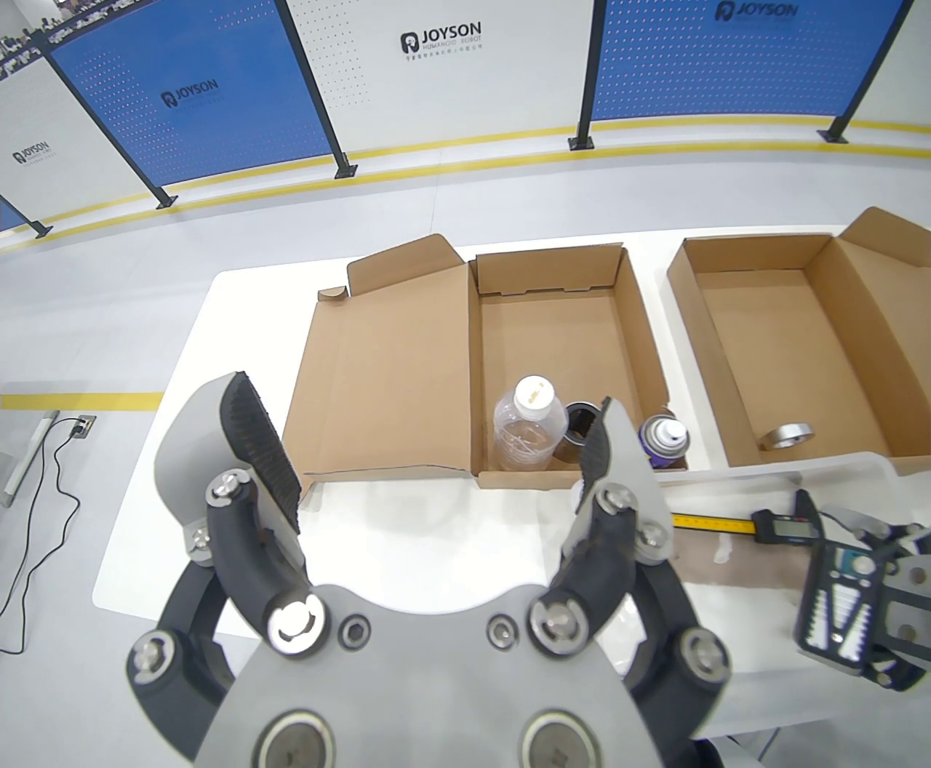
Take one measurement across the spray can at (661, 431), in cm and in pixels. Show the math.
Actual size ≈ 4.7 cm
Opposite edges: (654, 415), (675, 462)
Size in pixels = sqrt((675 - 654)^2 + (462 - 415)^2) = 51 px
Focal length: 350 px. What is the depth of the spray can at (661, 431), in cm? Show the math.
Distance = focal length * actual size / size in pixels = 350 * 4.7 / 51 = 32.3 cm
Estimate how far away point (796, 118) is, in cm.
178.6
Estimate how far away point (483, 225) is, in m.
1.82
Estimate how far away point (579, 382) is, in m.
0.46
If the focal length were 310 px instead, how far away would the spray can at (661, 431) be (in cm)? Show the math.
Distance = focal length * actual size / size in pixels = 310 * 4.7 / 51 = 28.6 cm
